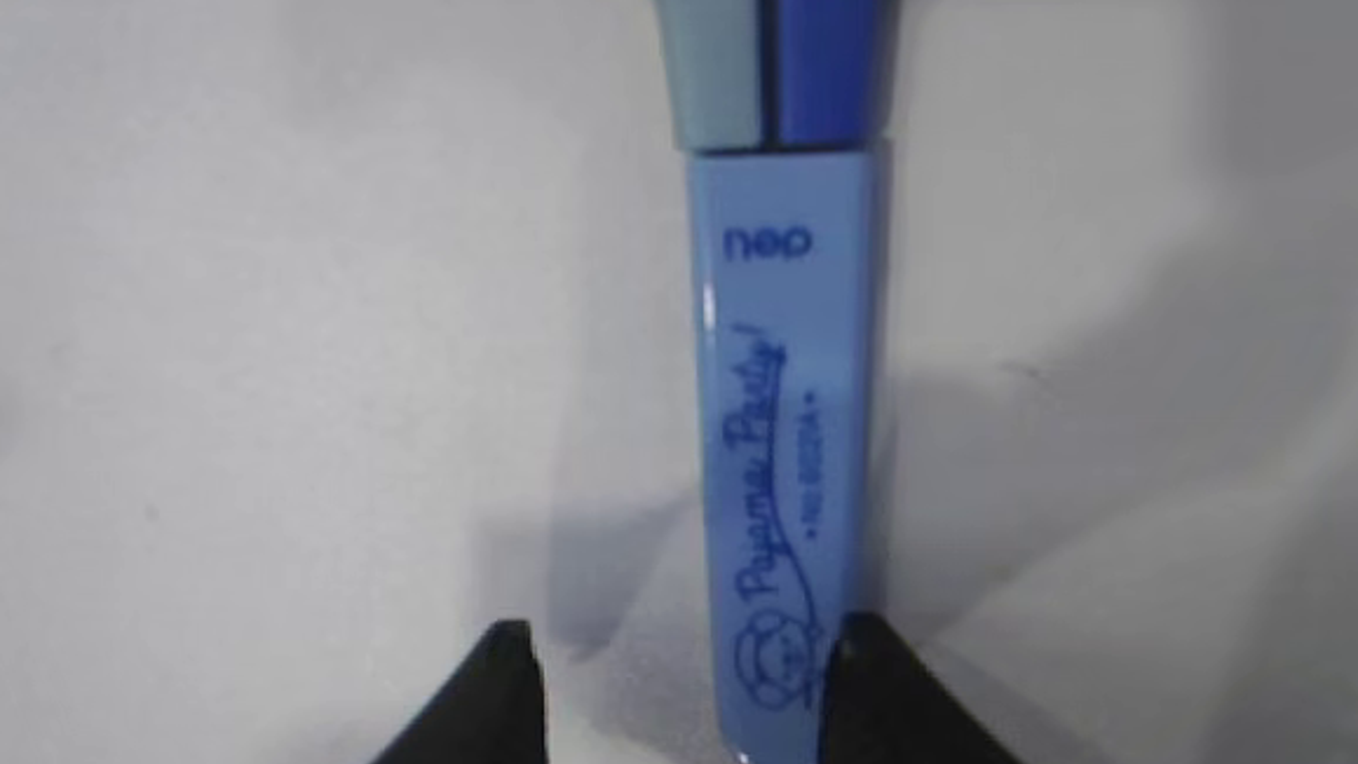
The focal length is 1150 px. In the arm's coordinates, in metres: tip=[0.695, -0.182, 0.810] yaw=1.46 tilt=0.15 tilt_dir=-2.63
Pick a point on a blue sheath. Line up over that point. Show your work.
Blue sheath: at (786, 479)
Going straight down, the gripper lands at: (684, 610)
Gap right in the picture ≈ 0.011 m
Gap up in the picture ≈ 0.017 m
Picture right, in the arm's axes = (cos(yaw), sin(yaw)) = (cos(1.46), sin(1.46)) = (0.111, 0.994)
Picture up, in the arm's axes = (-sin(yaw), cos(yaw)) = (-0.994, 0.111)
Move = gap right × picture right + gap up × picture up = 0.011 × (0.111, 0.994) + 0.017 × (-0.994, 0.111) = (-0.016, 0.013) m
Goal = tip + move = (0.695, -0.182) + (-0.016, 0.013) = (0.679, -0.169) m
Length of the move = √((-0.016)² + 0.013²) = 0.021 m
Lined up before moving (within 0.02 m)? 0.021 ≥ 0.02, so no
